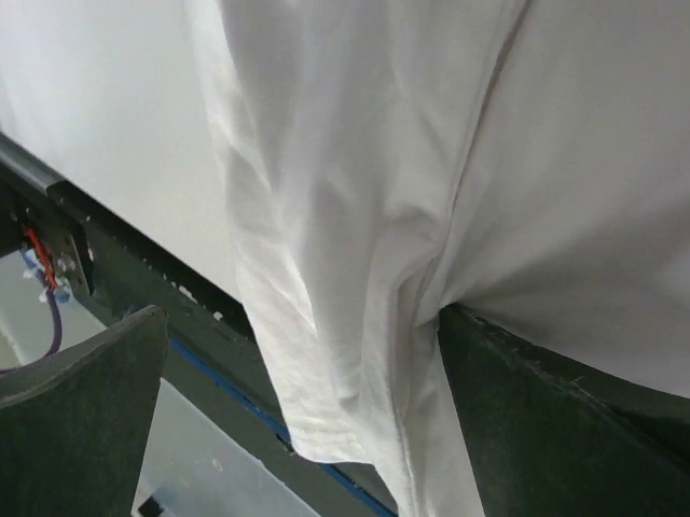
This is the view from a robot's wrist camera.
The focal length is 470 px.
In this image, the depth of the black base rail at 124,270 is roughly 297 mm.
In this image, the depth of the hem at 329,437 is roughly 208 mm.
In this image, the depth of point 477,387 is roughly 121 mm.
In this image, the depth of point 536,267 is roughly 130 mm.
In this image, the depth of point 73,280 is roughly 357 mm.
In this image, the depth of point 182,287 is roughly 263 mm.
